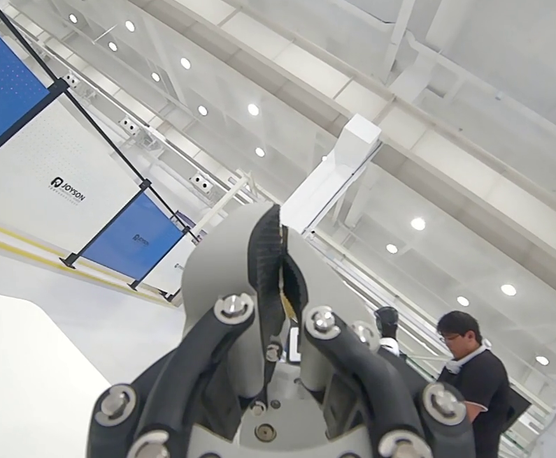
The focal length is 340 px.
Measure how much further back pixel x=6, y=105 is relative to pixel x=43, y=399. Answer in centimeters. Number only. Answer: 146.4
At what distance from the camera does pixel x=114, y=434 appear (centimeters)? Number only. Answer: 7.4
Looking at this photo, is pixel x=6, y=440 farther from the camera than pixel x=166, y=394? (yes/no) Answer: yes
